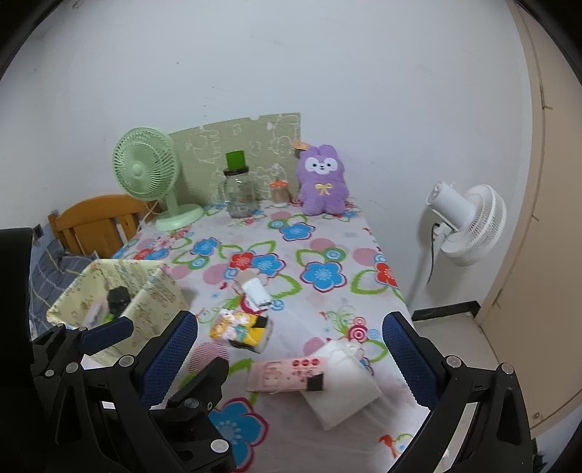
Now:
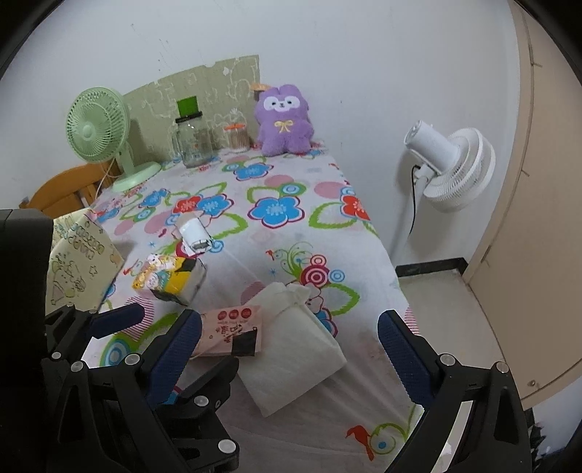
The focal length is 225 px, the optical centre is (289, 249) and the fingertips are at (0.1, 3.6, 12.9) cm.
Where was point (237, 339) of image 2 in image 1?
[309, 379]
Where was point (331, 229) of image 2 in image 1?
[368, 295]
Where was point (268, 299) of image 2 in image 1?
[329, 352]
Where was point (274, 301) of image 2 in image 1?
[334, 354]
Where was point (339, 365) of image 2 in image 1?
[376, 395]
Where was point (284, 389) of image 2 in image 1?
[340, 411]
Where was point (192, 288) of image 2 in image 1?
[263, 340]
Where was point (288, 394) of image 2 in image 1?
[342, 414]
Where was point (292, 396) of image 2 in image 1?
[345, 416]
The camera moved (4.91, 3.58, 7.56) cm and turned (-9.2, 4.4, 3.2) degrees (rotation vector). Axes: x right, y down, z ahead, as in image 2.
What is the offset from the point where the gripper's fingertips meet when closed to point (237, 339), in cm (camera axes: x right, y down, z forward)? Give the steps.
Match in image 1: (309, 379)
Lens distortion: too large to triangulate
Depth by eye ~ 14.9 cm
Right of the camera ~ -3.8 cm
Down from the camera ~ 6.4 cm
Offset = (right, down, depth) - fingertips = (-3.8, 6.4, 14.9) - (0.1, 3.6, 12.9) = (-3.9, 2.8, 2.0) cm
Between the fingers? no
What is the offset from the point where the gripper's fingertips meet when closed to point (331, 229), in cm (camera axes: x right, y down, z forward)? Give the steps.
Match in image 1: (368, 295)
Lens distortion: too large to triangulate
Depth by eye ~ 27.6 cm
Right of the camera = (x - centre x) * depth / focal length = (331 - 289) * 27.6 / 225 = 5.2 cm
Down from the camera = (y - centre y) * depth / focal length = (229 - 249) * 27.6 / 225 = -2.5 cm
Offset = (right, down, depth) - fingertips = (5.2, -2.5, 27.6) - (0.1, 3.6, 12.9) = (5.1, -6.1, 14.7) cm
Between the fingers? no
